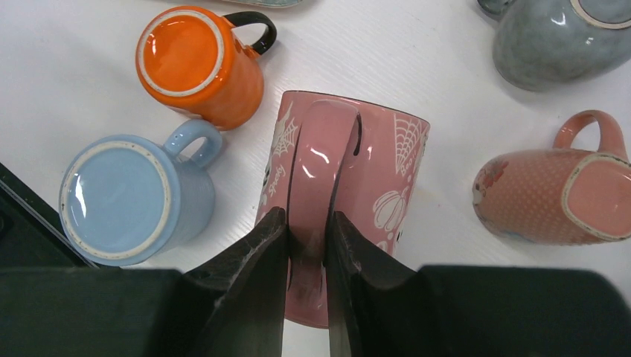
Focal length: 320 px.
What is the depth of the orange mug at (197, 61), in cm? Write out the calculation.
Real size: about 10.6 cm
Endpoints: (136, 47), (262, 76)
Size in the image = sqrt((262 - 136)^2 + (76 - 47)^2) = 129 px
Depth = focal length * real size / size in the image = 320 * 10.6 / 129 = 26.3 cm
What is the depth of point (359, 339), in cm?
6.7
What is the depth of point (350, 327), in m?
0.076
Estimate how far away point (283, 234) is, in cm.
12.0
